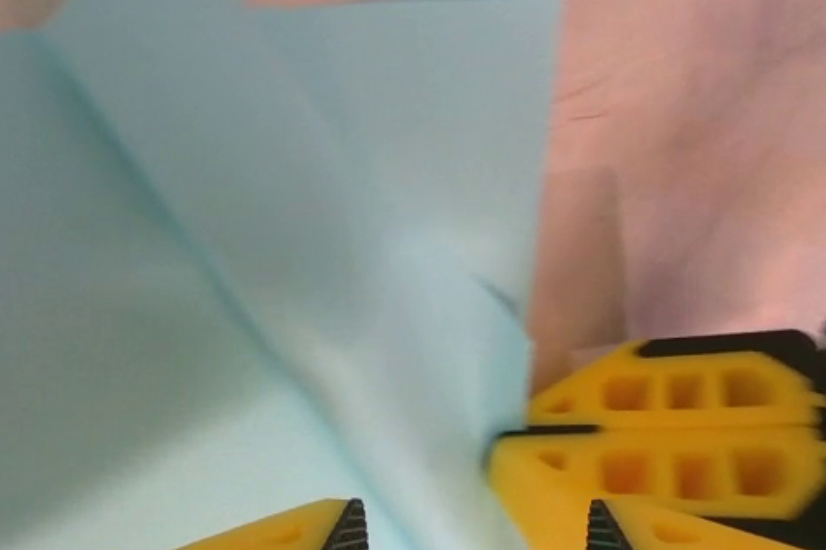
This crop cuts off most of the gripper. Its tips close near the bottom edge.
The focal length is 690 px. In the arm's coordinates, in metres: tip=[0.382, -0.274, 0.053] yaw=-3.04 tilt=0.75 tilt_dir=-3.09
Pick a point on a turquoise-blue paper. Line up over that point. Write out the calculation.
Turquoise-blue paper: pixel (230, 232)
Where the gripper would land: (339, 416)
Gap right in the image ≈ -0.012 m
Gap up in the image ≈ 0.038 m
Image right, in the arm's axes = (cos(yaw), sin(yaw)) = (cos(-3.04), sin(-3.04)) = (-0.995, -0.101)
Image up, in the arm's axes = (-sin(yaw), cos(yaw)) = (0.101, -0.995)
Move = gap right * image right + gap up * image up = -0.012 * (-0.995, -0.101) + 0.038 * (0.101, -0.995) = (0.016, -0.037) m
Target = tip + move = (0.382, -0.274) + (0.016, -0.037) = (0.398, -0.311) m
Distance to move = sqrt(0.016^2 + (-0.037)^2) = 0.040 m
Lined up before the move (within 0.02 m)? 0.040 >= 0.02, so no
